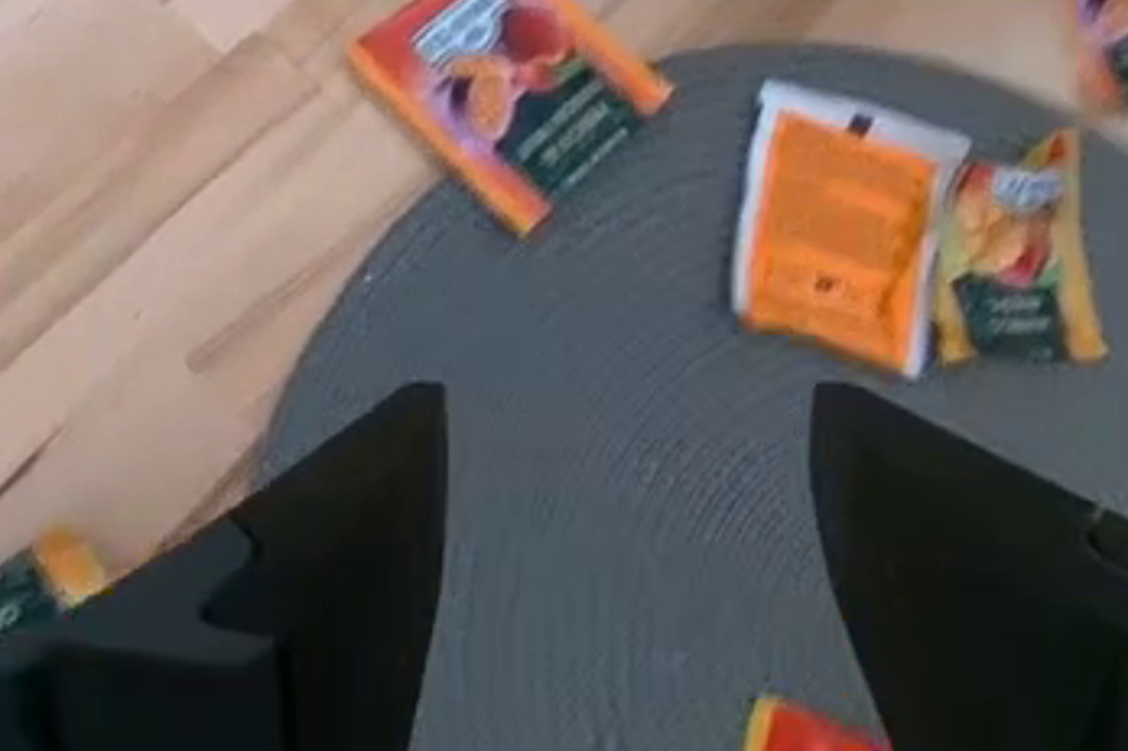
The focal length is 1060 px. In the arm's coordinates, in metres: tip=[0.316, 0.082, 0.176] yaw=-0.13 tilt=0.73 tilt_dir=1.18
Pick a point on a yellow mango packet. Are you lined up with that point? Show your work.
Yellow mango packet: at (1019, 313)
Going straight down, the gripper lands at: (427, 562)
Offset right in the image ~ 0.179 m
Offset up in the image ~ 0.075 m
Image right, in the arm's axes = (cos(yaw), sin(yaw)) = (cos(-0.13), sin(-0.13)) = (0.992, -0.130)
Image up, in the arm's axes = (-sin(yaw), cos(yaw)) = (0.130, 0.992)
Move = offset right * image right + offset up * image up = 0.179 * (0.992, -0.130) + 0.075 * (0.130, 0.992) = (0.187, 0.051) m
Target = tip + move = (0.316, 0.082) + (0.187, 0.051) = (0.503, 0.133) m
Length of the move = sqrt(0.187**2 + 0.051**2) = 0.194 m
Lined up (within 0.02 m)? 0.194 >= 0.02, so no
